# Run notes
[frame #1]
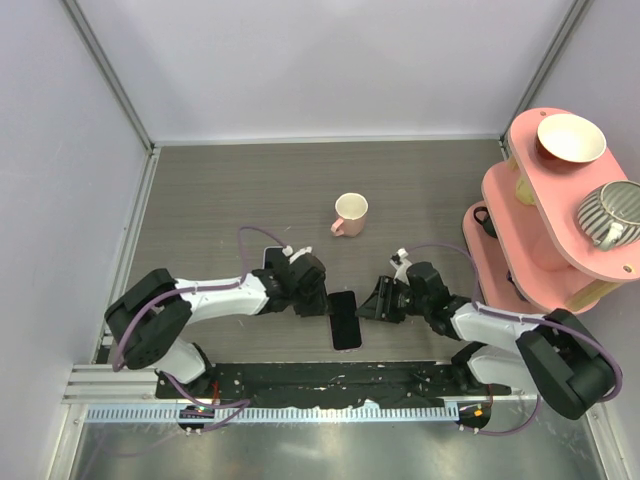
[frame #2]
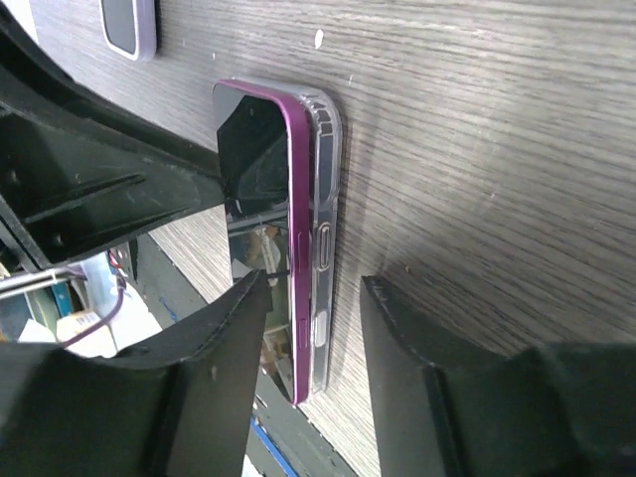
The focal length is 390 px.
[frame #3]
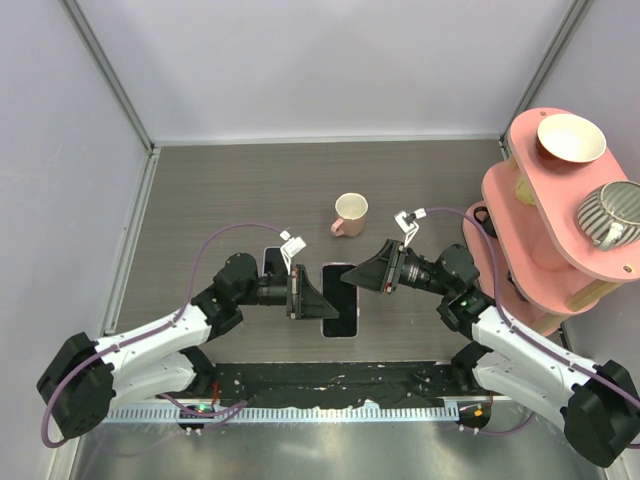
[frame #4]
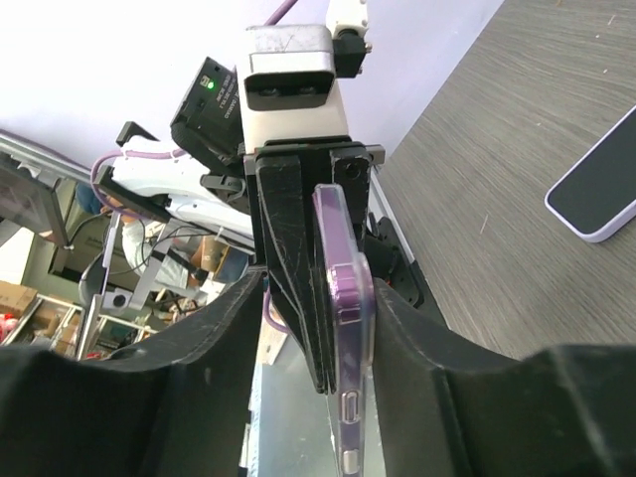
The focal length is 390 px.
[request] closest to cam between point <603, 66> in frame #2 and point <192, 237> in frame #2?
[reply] The nearer one is point <603, 66> in frame #2.
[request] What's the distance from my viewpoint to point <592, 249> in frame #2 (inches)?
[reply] It's roughly 3.6 in from the lens.
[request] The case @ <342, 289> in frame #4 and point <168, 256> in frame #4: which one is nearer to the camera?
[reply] the case @ <342, 289> in frame #4
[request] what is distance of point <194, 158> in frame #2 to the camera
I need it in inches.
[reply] Depth: 7.6 in.
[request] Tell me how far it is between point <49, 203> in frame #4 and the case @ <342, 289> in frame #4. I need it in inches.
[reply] Roughly 30.8 in in a straight line.
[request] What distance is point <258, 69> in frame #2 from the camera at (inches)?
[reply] It's roughly 6.7 in from the lens.
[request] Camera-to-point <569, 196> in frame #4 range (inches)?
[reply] About 13.5 in from the camera.
